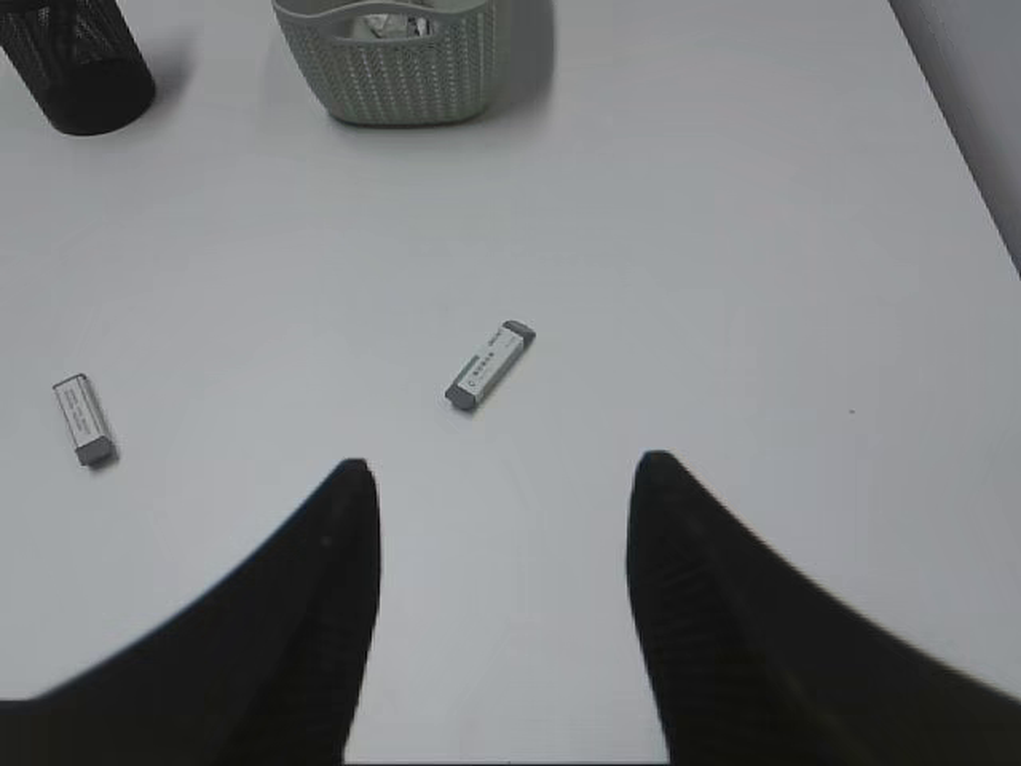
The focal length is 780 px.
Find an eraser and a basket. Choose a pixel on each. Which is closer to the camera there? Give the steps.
Eraser: at (480, 375), depth ≈ 40.6 cm
Basket: at (437, 78), depth ≈ 49.5 cm
Compare the depths: 40.6 < 49.5
Answer: eraser
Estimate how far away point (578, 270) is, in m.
0.46
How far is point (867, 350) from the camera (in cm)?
41.6
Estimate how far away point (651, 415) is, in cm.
39.9
